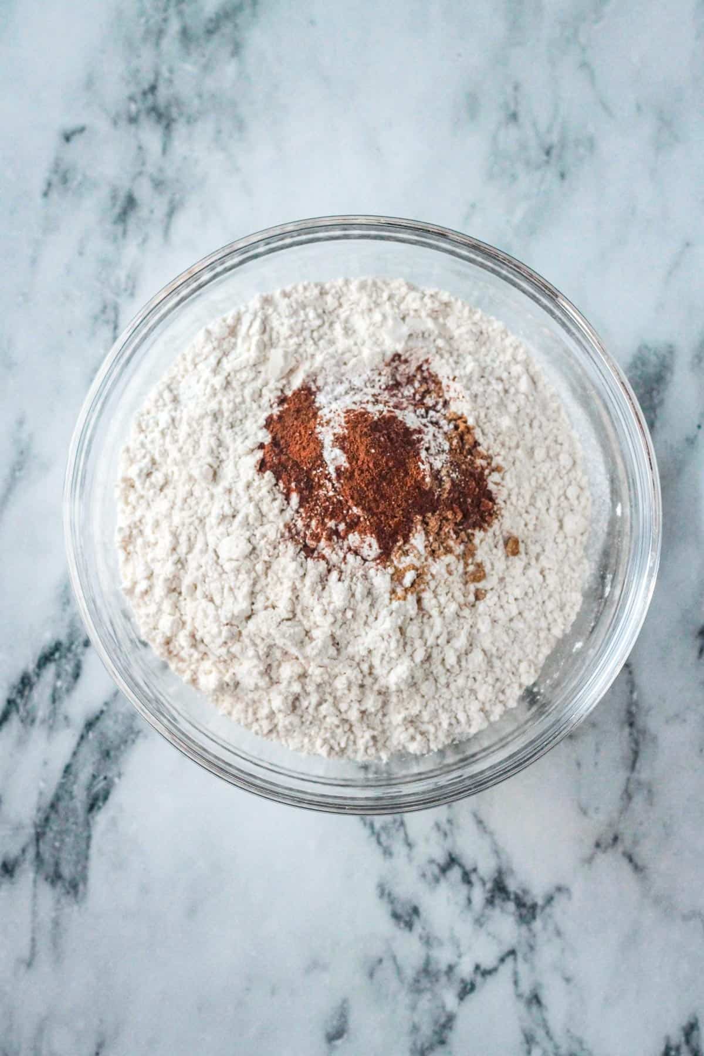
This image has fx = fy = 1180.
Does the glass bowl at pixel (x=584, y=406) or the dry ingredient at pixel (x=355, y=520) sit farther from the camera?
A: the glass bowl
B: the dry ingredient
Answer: A
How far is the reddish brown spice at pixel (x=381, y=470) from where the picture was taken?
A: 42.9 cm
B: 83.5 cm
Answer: A
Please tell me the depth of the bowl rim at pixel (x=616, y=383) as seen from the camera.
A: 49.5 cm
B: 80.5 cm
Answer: A
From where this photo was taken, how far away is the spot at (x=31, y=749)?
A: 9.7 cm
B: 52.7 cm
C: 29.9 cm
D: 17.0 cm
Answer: B
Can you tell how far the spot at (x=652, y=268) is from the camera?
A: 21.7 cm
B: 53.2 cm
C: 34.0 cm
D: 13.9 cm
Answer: B
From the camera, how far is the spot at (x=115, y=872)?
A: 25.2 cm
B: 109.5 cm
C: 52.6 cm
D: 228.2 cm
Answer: C
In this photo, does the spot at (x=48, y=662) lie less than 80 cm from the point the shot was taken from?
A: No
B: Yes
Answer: B
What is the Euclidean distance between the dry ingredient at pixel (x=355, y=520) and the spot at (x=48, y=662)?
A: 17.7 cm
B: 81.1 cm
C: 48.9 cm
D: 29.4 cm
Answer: A
